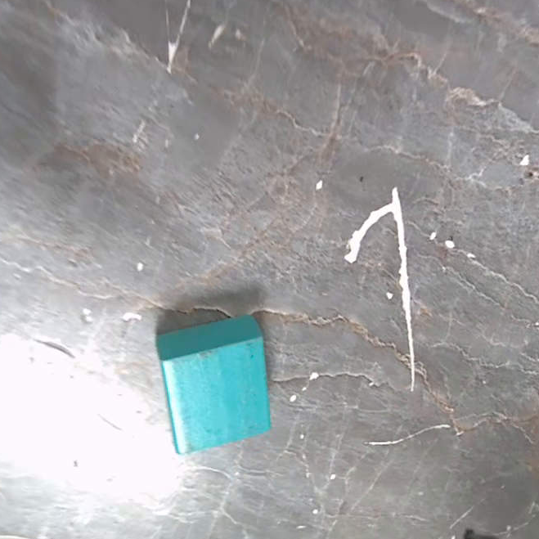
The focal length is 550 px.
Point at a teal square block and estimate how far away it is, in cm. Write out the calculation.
Location: (215, 384)
Endpoints: (165, 389), (267, 370)
Apparent size = √((267 − 165)² + (389 − 370)²) = 104 px
True size ≈ 2.9 cm
Distance from the camera = focal length × true size / apparent size = 550 × 2.9 / 104 = 15.3 cm
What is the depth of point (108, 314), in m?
0.156
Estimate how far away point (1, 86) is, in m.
0.131
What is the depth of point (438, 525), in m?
0.220
